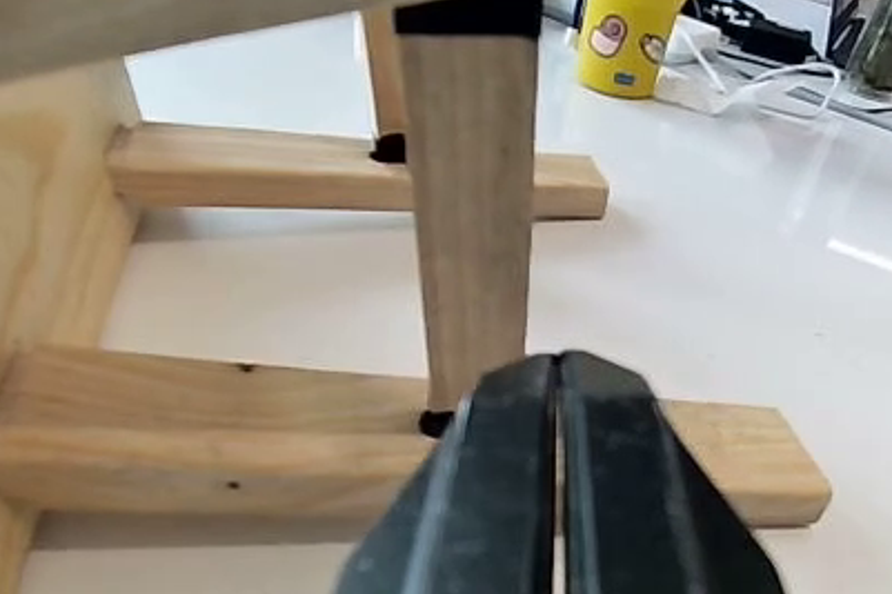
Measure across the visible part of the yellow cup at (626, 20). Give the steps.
Actual size ≈ 7.0 cm
Endpoints: (582, 14), (670, 26)
Size in pixels = sqrt((670 - 582)^2 + (26 - 14)^2) = 89 px
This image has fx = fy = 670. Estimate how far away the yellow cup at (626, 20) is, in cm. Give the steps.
Distance from the camera = focal length * actual size / size in pixels = 670 * 7.0 / 89 = 52.7 cm
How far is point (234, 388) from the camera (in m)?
0.171
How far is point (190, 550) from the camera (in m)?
0.163
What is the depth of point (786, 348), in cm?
29.7
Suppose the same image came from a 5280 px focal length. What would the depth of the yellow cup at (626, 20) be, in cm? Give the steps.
Distance from the camera = focal length * actual size / size in pixels = 5280 * 7.0 / 89 = 415.3 cm
